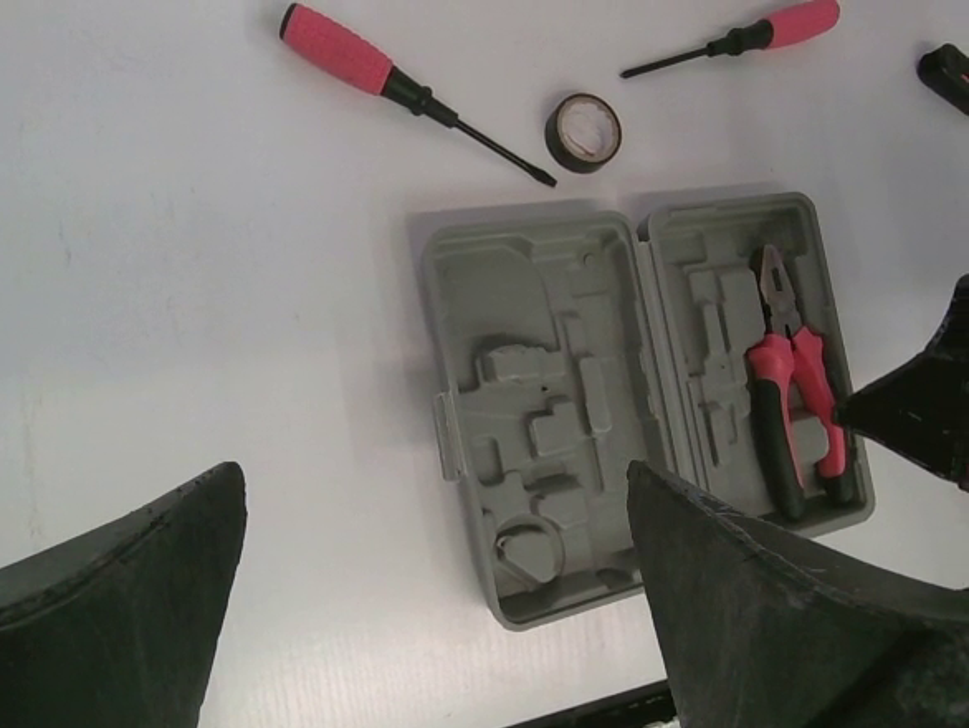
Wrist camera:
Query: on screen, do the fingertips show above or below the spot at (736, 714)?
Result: Above
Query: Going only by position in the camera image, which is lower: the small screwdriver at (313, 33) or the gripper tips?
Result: The gripper tips
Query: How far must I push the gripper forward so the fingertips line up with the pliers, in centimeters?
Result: 17.7 centimetres
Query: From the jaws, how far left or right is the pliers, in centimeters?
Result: Right: 20.6 centimetres
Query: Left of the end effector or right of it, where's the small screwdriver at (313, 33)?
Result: Left
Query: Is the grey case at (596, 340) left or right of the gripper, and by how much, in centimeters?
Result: Right: 8.5 centimetres
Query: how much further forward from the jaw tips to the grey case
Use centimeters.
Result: 16.6 centimetres
